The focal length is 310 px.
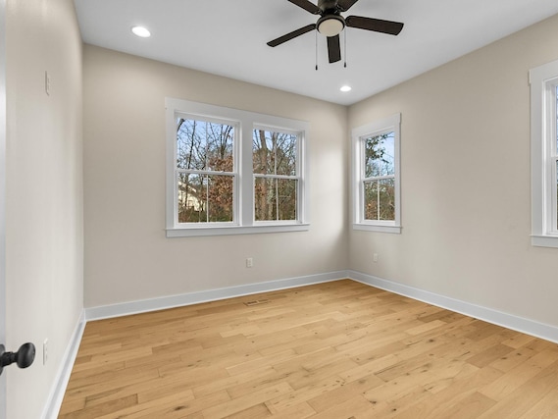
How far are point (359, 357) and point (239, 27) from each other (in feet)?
9.88

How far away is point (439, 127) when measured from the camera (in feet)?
11.3

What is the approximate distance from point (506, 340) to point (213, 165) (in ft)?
11.5

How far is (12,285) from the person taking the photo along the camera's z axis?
119 centimetres

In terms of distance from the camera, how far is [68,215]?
7.61 feet

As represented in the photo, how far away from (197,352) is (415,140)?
334 centimetres

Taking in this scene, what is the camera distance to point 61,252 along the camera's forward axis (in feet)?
6.78

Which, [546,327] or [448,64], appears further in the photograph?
[448,64]

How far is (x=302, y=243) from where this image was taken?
4420 mm

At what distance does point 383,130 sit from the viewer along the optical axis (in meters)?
4.20

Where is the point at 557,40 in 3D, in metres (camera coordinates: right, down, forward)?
(2.37, -1.43, 2.51)

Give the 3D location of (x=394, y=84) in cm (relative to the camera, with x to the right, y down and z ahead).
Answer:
(154, -165, 399)

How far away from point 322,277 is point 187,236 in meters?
2.09

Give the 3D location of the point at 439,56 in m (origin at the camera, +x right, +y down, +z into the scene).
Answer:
(1.75, -1.66, 3.25)

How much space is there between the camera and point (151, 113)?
344 centimetres

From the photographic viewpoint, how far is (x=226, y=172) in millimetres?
3917

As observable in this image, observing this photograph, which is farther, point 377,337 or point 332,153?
point 332,153

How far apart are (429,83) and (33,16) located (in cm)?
365

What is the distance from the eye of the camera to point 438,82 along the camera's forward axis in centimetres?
346

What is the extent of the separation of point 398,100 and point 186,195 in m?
2.98

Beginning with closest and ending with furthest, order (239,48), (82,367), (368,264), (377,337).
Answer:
(82,367)
(377,337)
(239,48)
(368,264)

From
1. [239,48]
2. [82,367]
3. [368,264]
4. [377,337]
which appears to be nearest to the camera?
[82,367]

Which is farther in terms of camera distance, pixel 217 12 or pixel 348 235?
pixel 348 235
